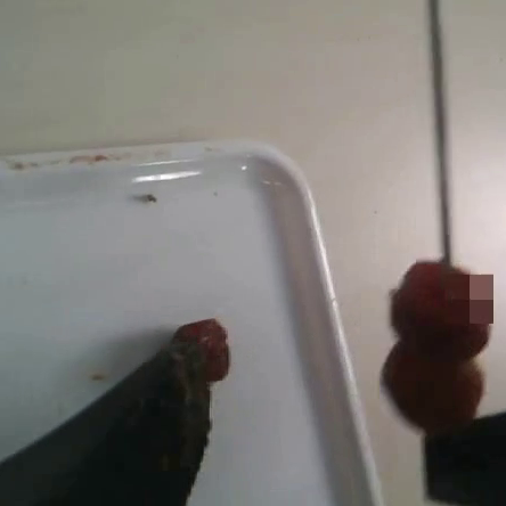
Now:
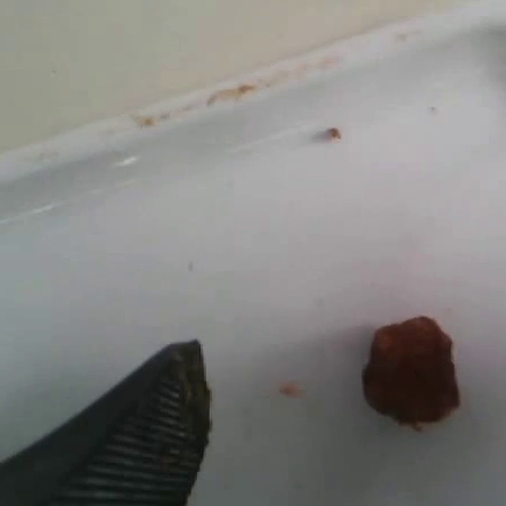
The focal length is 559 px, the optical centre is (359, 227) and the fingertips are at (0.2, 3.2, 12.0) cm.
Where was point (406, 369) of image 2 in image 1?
[205, 348]
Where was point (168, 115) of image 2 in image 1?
[36, 164]
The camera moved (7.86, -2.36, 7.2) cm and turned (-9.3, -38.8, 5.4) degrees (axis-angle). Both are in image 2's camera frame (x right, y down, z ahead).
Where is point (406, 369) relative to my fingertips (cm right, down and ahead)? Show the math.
In image 1: (205, 348)
Lens distortion: small
Without the rotation = (205, 348) rotated by (9.3, 38.8, -5.4) degrees = (609, 251)
Shift in x = 609 - 406 = 203 px
Pixels from centre = 609 - 359 = 250 px
Depth = (focal length * move right - pixels from centre * move ahead) / shift = (559 * 7.86 - 250 * 7.2) / 203 = (4393.74 - 1800) / 203 = 2593.74 / 203 = 12.8 cm
Right of the camera = (x - centre x) * depth / focal length = (406 - 359) * 12.8 / 559 = 1.1 cm
Down from the camera = (y - centre y) * depth / focal length = (369 - 227) * 12.8 / 559 = 3.3 cm
Offset = (right, down, depth) - fingertips = (1.1, 3.3, 12.8) - (0.2, 3.2, 12.0) = (0.9, 0.1, 0.8) cm
Between the fingers? maybe
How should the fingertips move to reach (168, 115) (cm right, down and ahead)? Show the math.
In image 1: (36, 164)
Lens distortion: small
Without the rotation = (36, 164) rotated by (9.3, 38.8, -5.4) degrees = (435, 91)
Shift in x = 435 - 168 = 267 px
Pixels from centre = 435 - 359 = 76 px
Depth = (focal length * move right - pixels from centre * move ahead) / shift = (559 * 7.86 - 76 * 7.2) / 267 = (4393.74 - 547.2) / 267 = 3846.54 / 267 = 14.4 cm
Right of the camera = (x - centre x) * depth / focal length = (168 - 359) * 14.4 / 559 = -4.9 cm
Down from the camera = (y - centre y) * depth / focal length = (115 - 227) * 14.4 / 559 = -2.9 cm
Offset = (right, down, depth) - fingertips = (-4.9, -2.9, 14.4) - (0.2, 3.2, 12.0) = (-5.1, -6.1, 2.4) cm
Between the fingers? no
